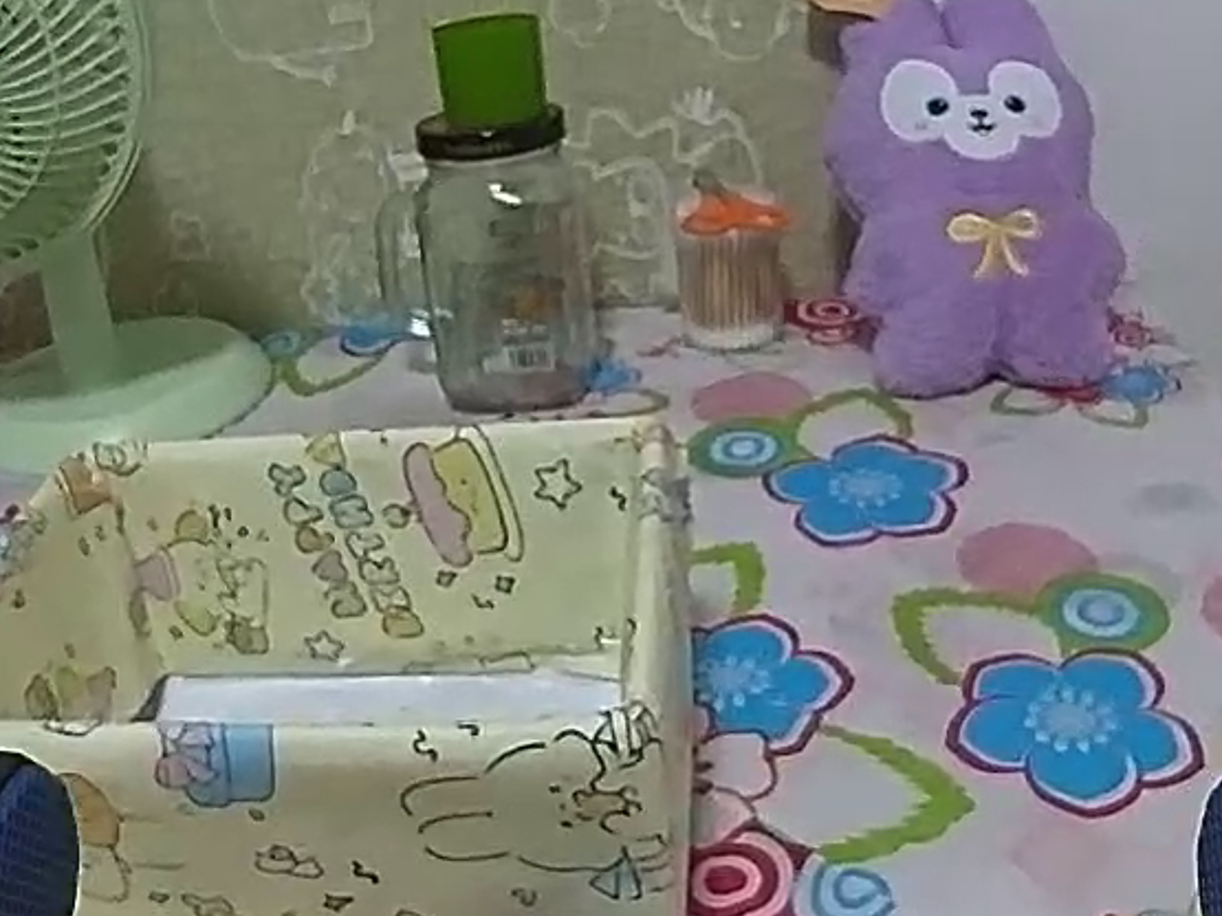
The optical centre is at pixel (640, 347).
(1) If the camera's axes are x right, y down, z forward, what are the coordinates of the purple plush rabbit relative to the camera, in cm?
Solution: (15.6, -12.0, 63.7)
